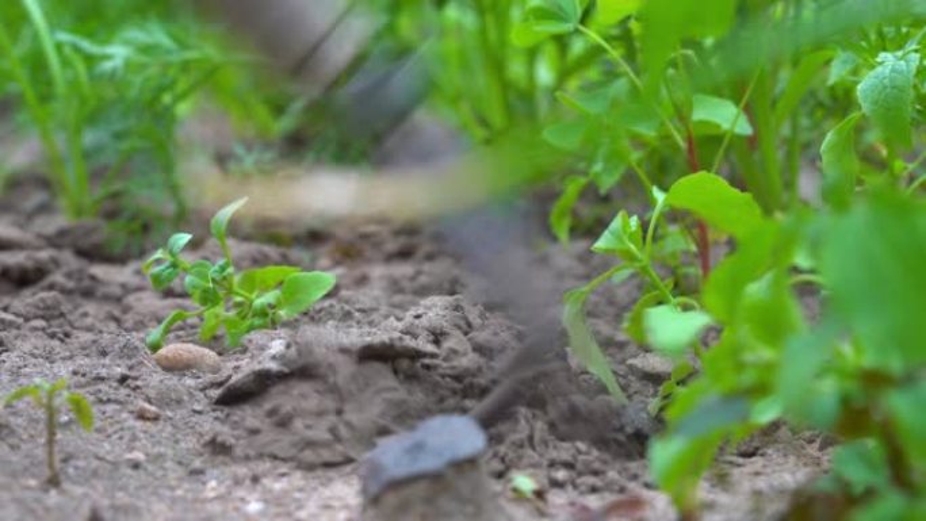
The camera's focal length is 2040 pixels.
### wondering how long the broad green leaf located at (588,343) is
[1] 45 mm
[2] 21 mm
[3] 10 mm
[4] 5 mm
1

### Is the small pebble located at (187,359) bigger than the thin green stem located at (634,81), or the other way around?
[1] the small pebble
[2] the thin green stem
2

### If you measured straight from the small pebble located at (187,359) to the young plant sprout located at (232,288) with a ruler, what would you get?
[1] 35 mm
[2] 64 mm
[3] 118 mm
1

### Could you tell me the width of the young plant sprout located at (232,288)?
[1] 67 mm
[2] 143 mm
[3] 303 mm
1

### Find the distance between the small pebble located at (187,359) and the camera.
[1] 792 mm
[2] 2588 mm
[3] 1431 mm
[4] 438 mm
1

